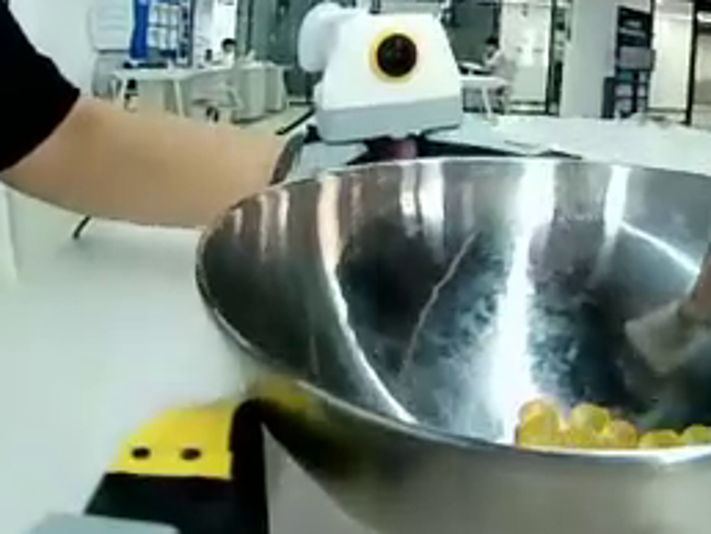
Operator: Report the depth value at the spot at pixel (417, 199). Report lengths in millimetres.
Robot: Its depth is about 217 mm.
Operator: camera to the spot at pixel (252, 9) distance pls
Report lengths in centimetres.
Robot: The camera is 637.1 cm from the spot at pixel (252, 9).
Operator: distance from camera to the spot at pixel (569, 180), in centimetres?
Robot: Its depth is about 21.6 cm.
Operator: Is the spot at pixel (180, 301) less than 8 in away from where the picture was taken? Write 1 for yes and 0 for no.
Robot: 0
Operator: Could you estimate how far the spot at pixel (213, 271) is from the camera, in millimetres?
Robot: Approximately 143 mm.
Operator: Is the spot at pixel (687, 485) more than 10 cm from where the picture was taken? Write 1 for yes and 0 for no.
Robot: 0
